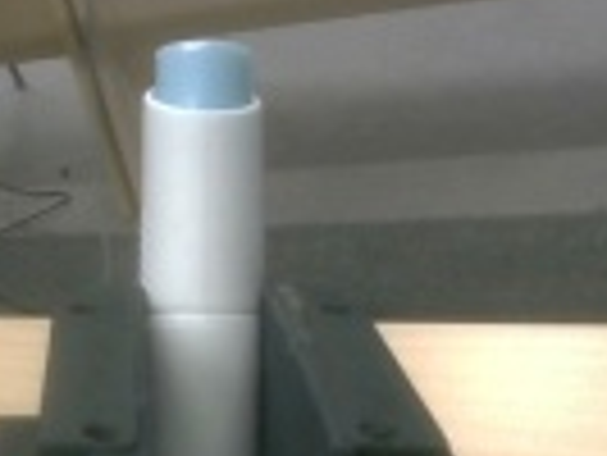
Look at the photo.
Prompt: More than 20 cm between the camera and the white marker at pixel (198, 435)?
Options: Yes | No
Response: No

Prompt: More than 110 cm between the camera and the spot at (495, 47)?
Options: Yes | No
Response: Yes

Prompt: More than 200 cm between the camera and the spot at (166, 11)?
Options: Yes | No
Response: No

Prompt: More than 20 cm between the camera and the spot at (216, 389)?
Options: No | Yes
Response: No

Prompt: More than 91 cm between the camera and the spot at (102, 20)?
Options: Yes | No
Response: Yes

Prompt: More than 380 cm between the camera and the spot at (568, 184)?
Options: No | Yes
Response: No

